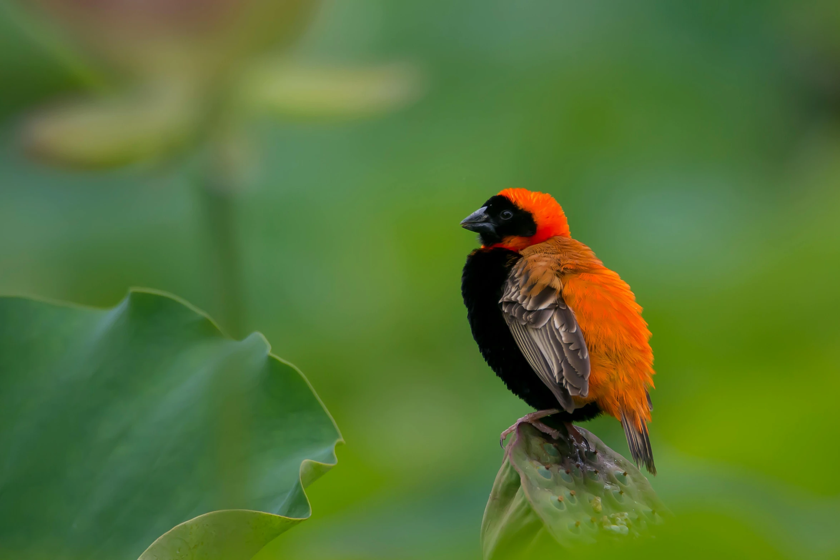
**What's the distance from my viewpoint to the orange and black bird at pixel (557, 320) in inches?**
14.1

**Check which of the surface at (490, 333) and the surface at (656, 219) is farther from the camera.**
surface at (656, 219)

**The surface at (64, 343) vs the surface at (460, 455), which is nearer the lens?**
surface at (64, 343)

